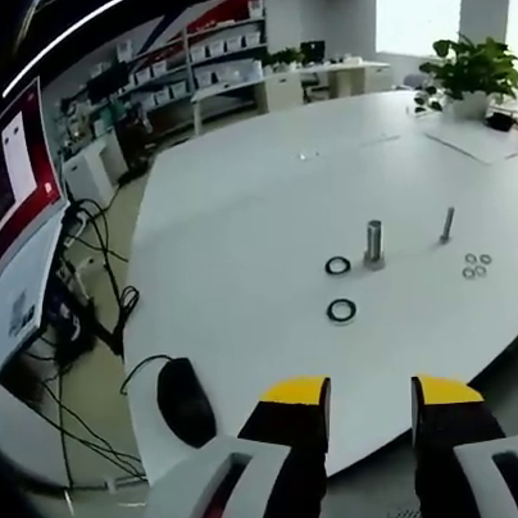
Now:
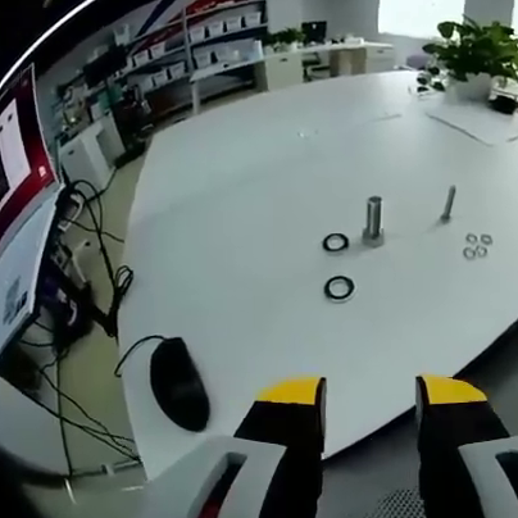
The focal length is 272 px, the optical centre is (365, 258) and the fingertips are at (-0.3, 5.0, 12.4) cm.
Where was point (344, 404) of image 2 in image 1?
[347, 423]
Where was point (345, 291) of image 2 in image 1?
[347, 314]
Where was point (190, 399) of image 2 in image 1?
[197, 416]
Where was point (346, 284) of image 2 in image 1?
[348, 306]
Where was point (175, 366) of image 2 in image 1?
[181, 384]
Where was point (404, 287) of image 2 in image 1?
[405, 309]
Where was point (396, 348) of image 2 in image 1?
[397, 365]
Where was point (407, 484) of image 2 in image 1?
[411, 505]
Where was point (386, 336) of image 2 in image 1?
[388, 356]
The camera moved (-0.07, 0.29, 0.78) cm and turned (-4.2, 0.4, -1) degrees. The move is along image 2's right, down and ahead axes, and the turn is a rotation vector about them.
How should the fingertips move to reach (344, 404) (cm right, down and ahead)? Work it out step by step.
In image 1: (347, 423)
Lens distortion: too large to triangulate
Depth ≈ 23.3 cm
Right of the camera ≈ -2.0 cm
Down from the camera ≈ 14.0 cm
Offset = (right, down, depth) - fingertips = (-2.0, 14.0, 23.3) - (-0.3, 5.0, 12.4) = (-1.7, 9.0, 10.9) cm
Would closing now pinch that exact spot? no
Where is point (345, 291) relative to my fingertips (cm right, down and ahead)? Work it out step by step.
In image 1: (347, 314)
Lens distortion: small
Without the rotation = (347, 314) rotated by (4.2, -0.4, 1) degrees = (345, 293)
Shift in y = 293 - 291 = 2 px, too small to triangulate
Depth ≈ 31.7 cm
Right of the camera = (x - centre x) · depth / focal length = (345 - 365) · 31.7 / 272 = -2.3 cm
Down from the camera = (y - centre y) · depth / focal length = (291 - 258) · 31.7 / 272 = 3.8 cm
Offset = (right, down, depth) - fingertips = (-2.3, 3.8, 31.7) - (-0.3, 5.0, 12.4) = (-2.0, -1.2, 19.3) cm
Would closing now pinch that exact spot? no
